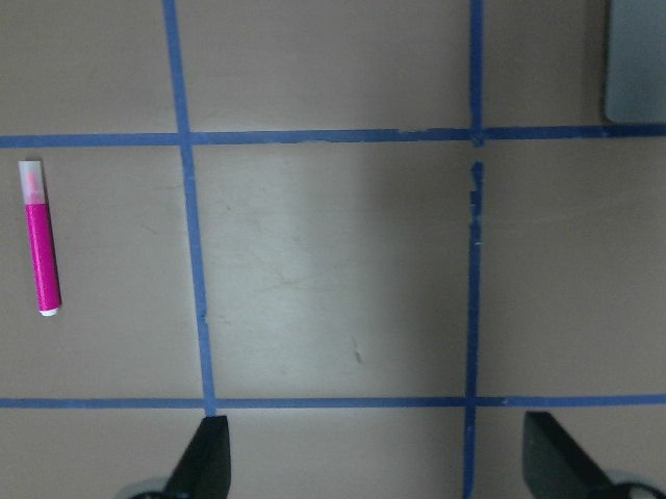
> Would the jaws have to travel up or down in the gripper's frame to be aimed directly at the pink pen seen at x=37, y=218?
Up
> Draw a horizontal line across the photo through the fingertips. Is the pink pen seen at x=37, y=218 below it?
No
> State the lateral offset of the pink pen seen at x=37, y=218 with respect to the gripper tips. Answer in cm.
26.7 centimetres left
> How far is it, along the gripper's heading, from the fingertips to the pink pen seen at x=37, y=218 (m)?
Approx. 0.254 metres
